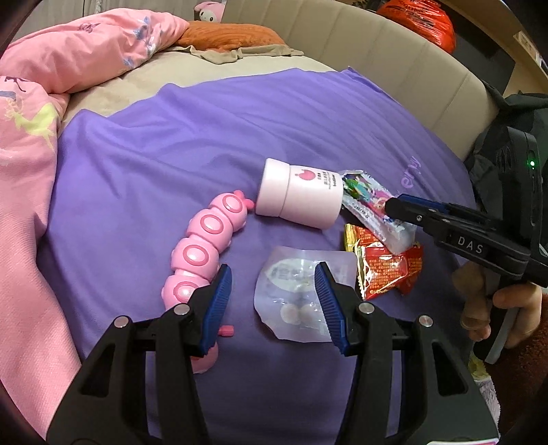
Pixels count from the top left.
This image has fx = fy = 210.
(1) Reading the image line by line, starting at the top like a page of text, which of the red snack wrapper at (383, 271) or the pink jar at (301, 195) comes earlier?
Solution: The pink jar.
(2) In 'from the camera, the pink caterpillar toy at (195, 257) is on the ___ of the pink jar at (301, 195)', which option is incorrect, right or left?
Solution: Right.
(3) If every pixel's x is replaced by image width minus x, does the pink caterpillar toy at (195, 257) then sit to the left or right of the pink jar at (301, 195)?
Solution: Right.
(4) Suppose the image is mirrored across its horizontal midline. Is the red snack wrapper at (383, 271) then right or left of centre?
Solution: Right.
